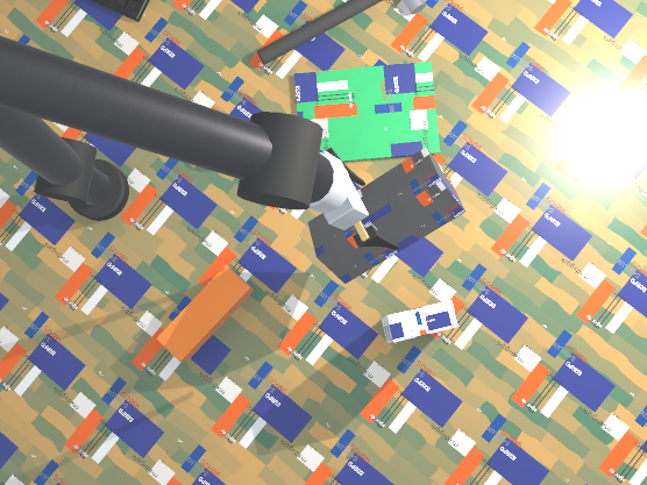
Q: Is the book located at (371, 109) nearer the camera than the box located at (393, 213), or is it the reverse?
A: the box
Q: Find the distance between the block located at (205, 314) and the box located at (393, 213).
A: 1 foot
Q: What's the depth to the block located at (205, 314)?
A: 4 feet
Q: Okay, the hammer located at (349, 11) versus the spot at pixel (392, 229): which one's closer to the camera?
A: the spot at pixel (392, 229)
